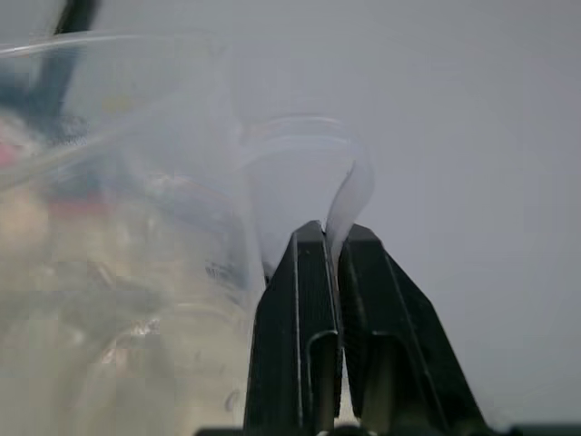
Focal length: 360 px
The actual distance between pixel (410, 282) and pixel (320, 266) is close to 0.7 in.
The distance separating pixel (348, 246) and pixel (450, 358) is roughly 1.1 in.
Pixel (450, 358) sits 2.6 in from the camera.
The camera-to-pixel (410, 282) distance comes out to 2.8 in.
